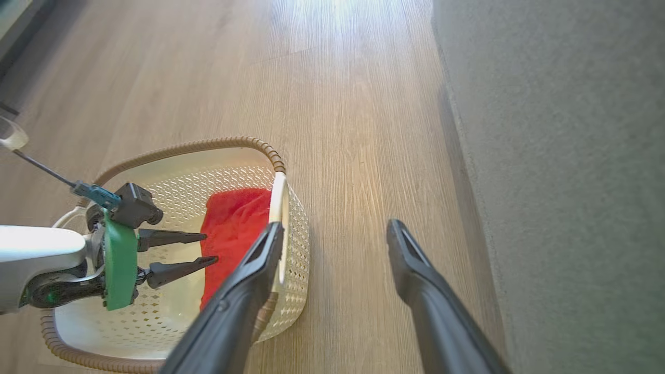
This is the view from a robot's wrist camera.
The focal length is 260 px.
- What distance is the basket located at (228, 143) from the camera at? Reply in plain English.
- Along the camera's viewing axis, the basket located at (228, 143) is 30cm out.
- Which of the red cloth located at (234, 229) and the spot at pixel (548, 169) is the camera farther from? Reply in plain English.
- Ranking the red cloth located at (234, 229) and the spot at pixel (548, 169) by depth, the farther comes out as the red cloth located at (234, 229).
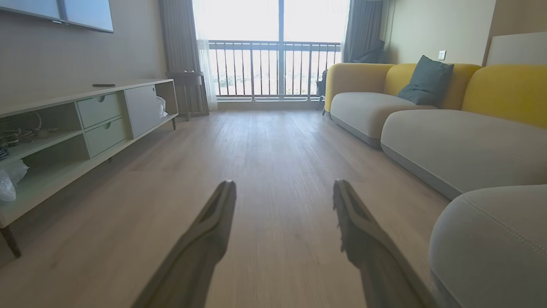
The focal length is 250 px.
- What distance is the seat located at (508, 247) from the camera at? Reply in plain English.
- Along the camera's viewing axis, the seat located at (508, 247) is 43cm out.
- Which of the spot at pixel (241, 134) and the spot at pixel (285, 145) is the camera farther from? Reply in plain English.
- Ranking the spot at pixel (241, 134) and the spot at pixel (285, 145) by depth, the farther comes out as the spot at pixel (241, 134).
